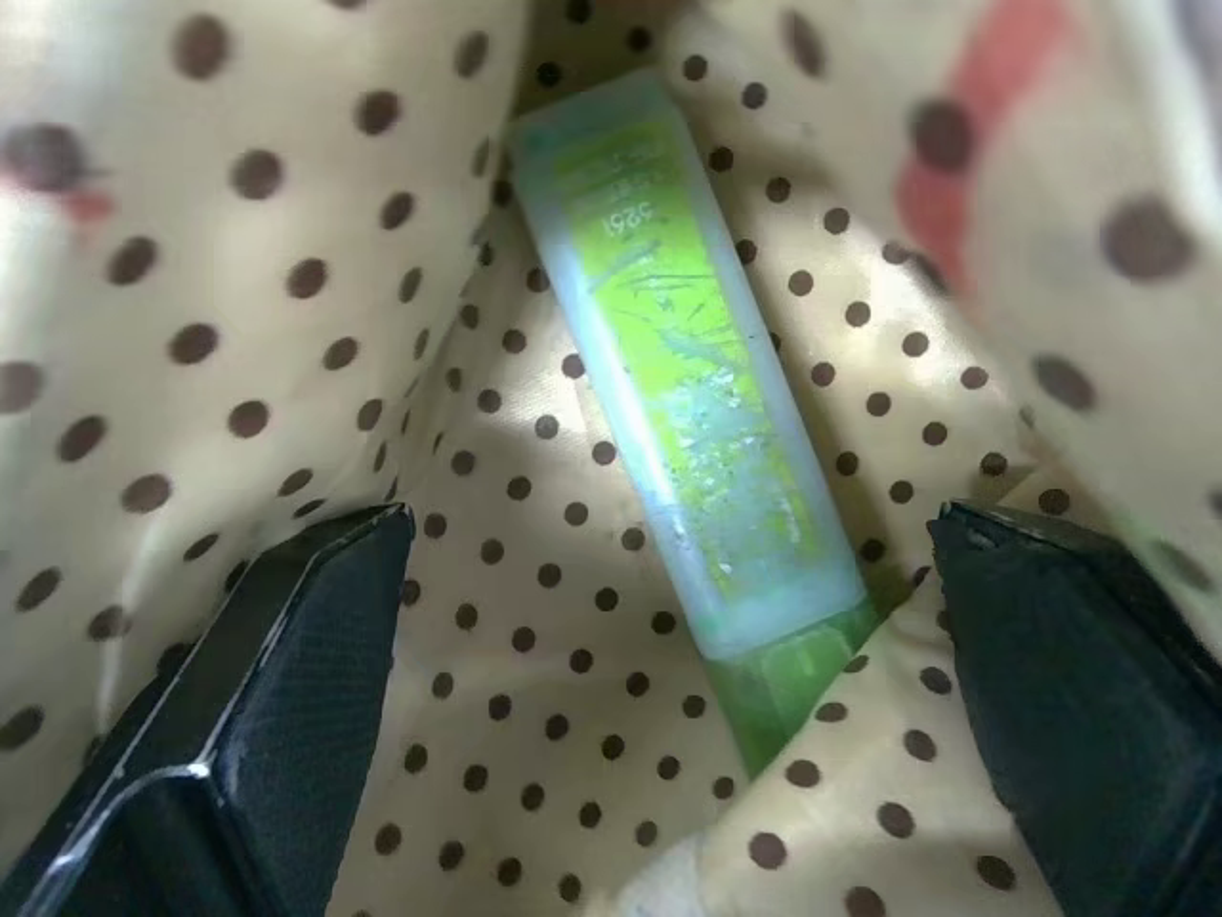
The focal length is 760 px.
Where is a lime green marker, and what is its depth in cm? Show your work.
Position in the image: (659, 306)
Endpoints: (577, 97), (814, 702)
Size in the image = √((814 - 577)² + (702 - 97)²) = 650 px
Real size ≈ 9.0 cm
Distance from the camera = focal length · real size / size in the image = 760 · 9.0 / 650 = 10.5 cm
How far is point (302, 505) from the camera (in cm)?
8.3
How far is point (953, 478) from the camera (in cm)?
11.5
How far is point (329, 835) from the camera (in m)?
0.073
